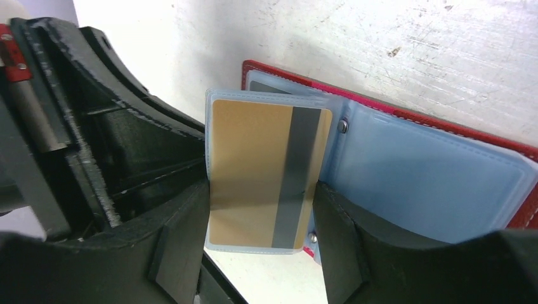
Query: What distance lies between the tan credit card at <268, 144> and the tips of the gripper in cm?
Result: 3 cm
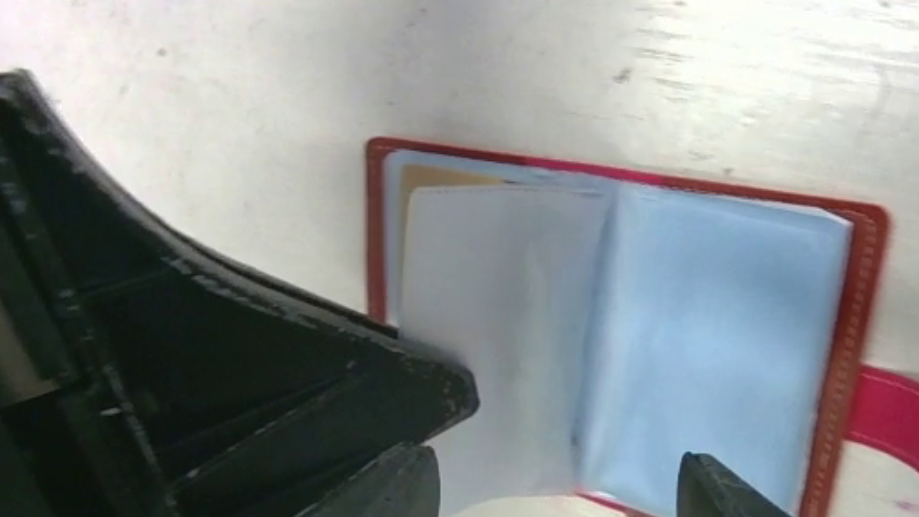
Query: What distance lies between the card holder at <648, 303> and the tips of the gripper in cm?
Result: 8 cm
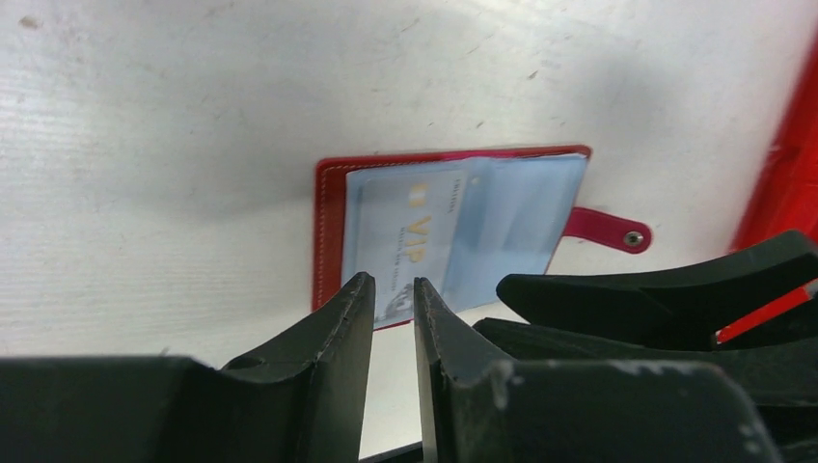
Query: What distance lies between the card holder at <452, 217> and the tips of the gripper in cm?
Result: 7 cm
